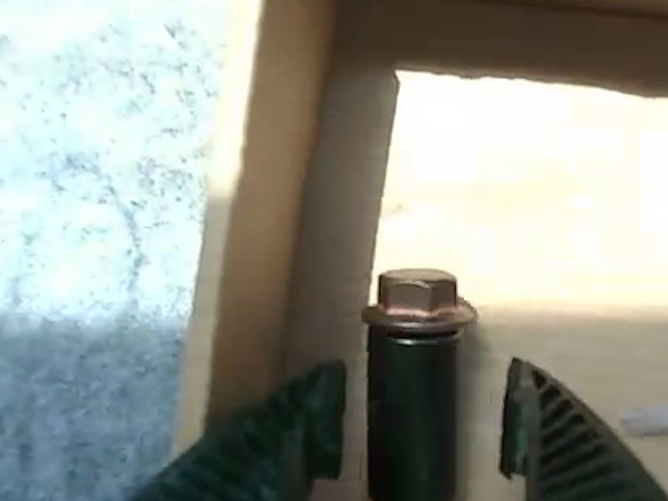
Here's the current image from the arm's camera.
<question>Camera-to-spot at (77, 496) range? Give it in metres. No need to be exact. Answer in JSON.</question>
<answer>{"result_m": 0.16}</answer>
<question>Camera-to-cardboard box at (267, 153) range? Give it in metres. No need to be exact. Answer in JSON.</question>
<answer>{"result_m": 0.12}</answer>
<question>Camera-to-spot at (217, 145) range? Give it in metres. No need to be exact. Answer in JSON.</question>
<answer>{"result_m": 0.11}</answer>
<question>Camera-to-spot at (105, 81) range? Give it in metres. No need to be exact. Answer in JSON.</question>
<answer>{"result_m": 0.17}</answer>
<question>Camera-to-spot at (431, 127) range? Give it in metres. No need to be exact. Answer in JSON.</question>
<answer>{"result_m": 0.16}</answer>
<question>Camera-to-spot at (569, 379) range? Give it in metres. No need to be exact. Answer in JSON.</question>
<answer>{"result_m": 0.15}</answer>
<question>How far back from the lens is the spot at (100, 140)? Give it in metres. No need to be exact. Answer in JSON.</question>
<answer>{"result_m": 0.17}</answer>
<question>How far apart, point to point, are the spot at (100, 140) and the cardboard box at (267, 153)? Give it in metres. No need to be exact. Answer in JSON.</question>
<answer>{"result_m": 0.06}</answer>
